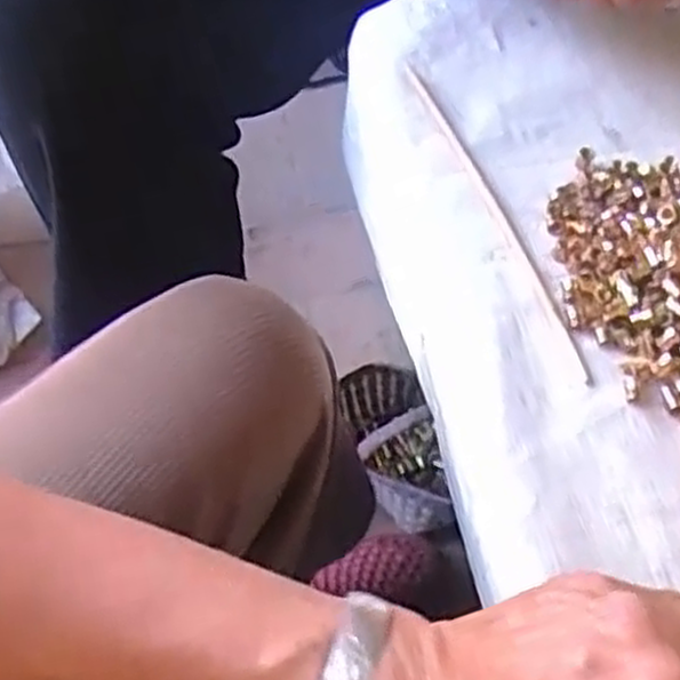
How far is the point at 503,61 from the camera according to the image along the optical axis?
1.843 ft

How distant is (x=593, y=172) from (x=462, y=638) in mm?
289

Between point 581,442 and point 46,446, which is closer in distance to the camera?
point 46,446

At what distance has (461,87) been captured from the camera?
1.782 ft

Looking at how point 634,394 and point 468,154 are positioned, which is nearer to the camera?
point 634,394

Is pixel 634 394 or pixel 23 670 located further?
pixel 634 394

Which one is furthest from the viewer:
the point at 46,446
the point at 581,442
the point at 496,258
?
the point at 496,258

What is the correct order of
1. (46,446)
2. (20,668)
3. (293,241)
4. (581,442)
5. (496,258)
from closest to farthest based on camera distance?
1. (20,668)
2. (46,446)
3. (581,442)
4. (496,258)
5. (293,241)

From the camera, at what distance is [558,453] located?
41.8 cm

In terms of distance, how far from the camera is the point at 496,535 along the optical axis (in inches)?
16.24

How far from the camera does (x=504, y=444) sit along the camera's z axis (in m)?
0.417

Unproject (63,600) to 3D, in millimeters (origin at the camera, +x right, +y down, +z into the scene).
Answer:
(-88, 83, 293)

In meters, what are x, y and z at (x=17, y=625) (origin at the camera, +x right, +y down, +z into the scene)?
(-0.101, 0.089, 0.288)

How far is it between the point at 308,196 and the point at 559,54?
1.644ft

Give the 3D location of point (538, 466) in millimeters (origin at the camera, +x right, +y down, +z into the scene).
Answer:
(89, 57, 415)

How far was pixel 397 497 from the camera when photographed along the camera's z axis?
784mm

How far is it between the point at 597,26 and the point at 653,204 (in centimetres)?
17.1

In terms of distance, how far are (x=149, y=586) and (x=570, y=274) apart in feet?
0.885

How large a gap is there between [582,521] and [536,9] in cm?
34.5

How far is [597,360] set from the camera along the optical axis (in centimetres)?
44.4

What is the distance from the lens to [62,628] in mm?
292

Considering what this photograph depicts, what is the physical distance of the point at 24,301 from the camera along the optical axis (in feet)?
3.073

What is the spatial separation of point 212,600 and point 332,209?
0.785 metres
